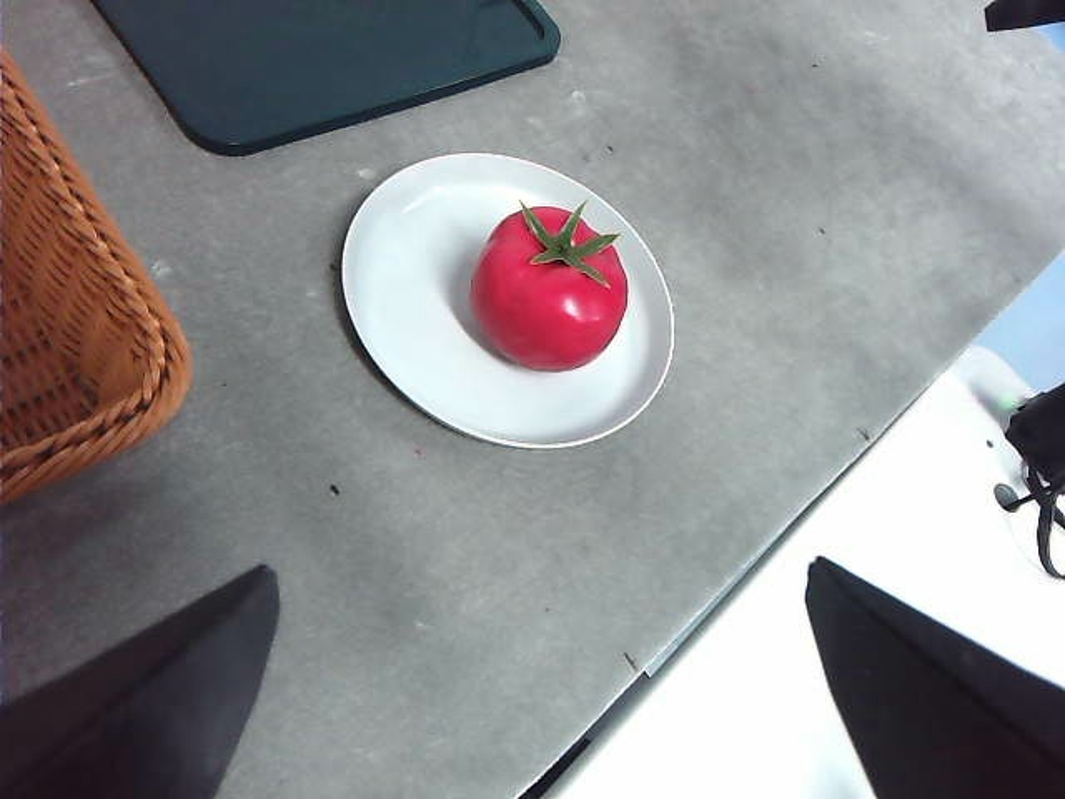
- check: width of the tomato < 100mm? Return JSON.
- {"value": true}
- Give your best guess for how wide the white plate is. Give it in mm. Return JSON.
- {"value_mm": 187}
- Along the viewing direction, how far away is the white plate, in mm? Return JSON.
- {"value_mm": 422}
